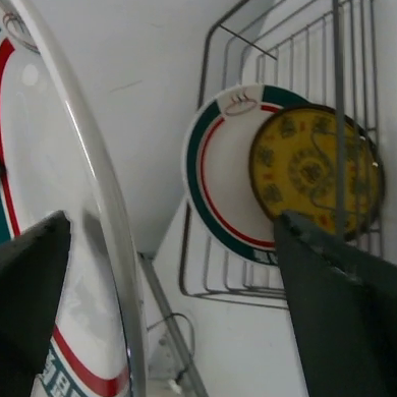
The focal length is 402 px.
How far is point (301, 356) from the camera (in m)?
0.12
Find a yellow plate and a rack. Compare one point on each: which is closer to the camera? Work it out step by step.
Yellow plate: at (314, 169), depth: about 40.3 cm
Rack: at (325, 43), depth: about 54.7 cm
Depths: 40.3 < 54.7
Closer to the camera: yellow plate
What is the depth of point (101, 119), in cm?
79.0
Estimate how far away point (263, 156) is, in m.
0.40
